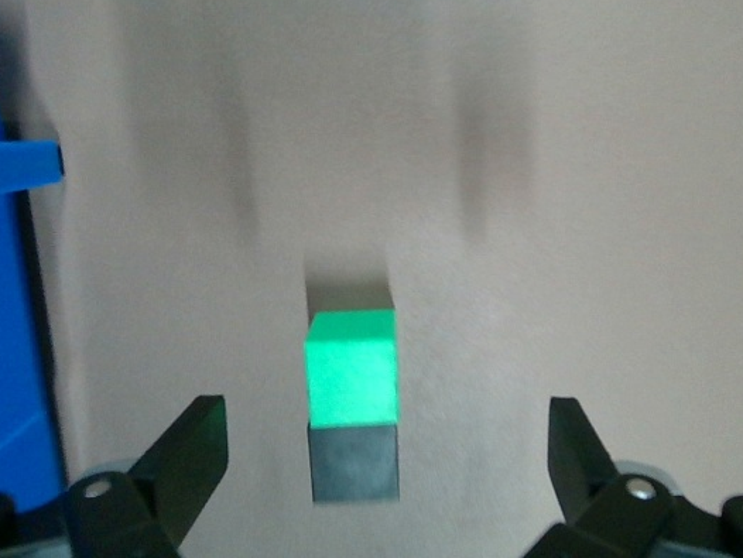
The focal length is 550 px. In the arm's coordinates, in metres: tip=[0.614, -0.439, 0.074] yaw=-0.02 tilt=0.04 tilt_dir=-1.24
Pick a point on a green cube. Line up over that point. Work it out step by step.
Green cube: at (352, 345)
Going straight down, the gripper lands at: (393, 389)
Gap right in the picture ≈ -0.013 m
Gap up in the picture ≈ 0.017 m
Picture right, in the arm's axes = (cos(yaw), sin(yaw)) = (cos(-0.02), sin(-0.02)) = (1.000, -0.020)
Picture up, in the arm's axes = (-sin(yaw), cos(yaw)) = (0.020, 1.000)
Move = gap right · picture right + gap up · picture up = -0.013 · (1.000, -0.020) + 0.017 · (0.020, 1.000) = (-0.013, 0.017) m
New position = tip + move = (0.614, -0.439) + (-0.013, 0.017) = (0.601, -0.422) m
Length of the move = √((-0.013)² + 0.017²) = 0.021 m
Lined up before the move (within 0.02 m)? 0.021 ≥ 0.02, so no
